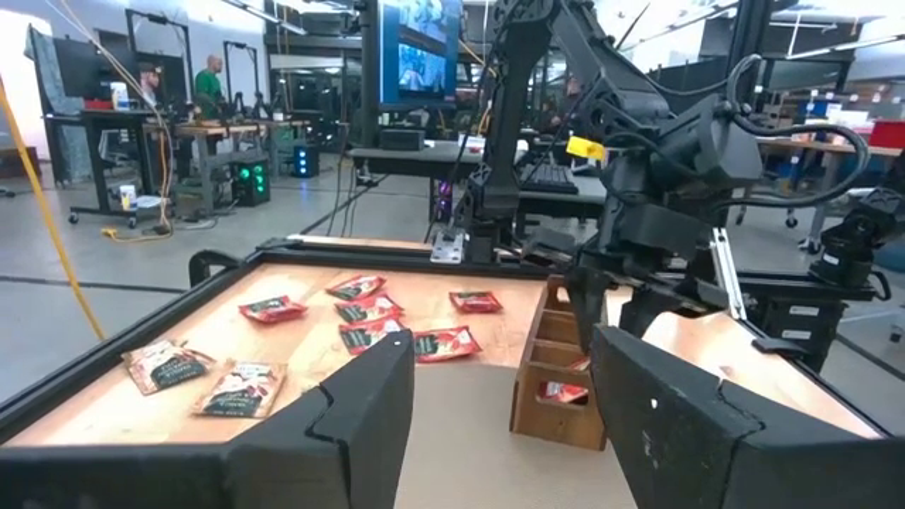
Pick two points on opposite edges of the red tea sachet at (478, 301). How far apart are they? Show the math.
Actual span ≈ 6.5 cm
Endpoints: (451, 301), (498, 301)
Span in pixels = 498 − 451 = 47 px
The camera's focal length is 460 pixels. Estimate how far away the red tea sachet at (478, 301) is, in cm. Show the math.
Depth = focal length × actual span / span in pixels = 460 × 6.5 / 47 = 63.6 cm
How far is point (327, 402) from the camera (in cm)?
6.9
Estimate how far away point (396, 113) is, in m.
1.30
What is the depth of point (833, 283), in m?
0.73
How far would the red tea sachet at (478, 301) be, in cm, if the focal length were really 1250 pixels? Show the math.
Depth = focal length × actual span / span in pixels = 1250 × 6.5 / 47 = 172.9 cm
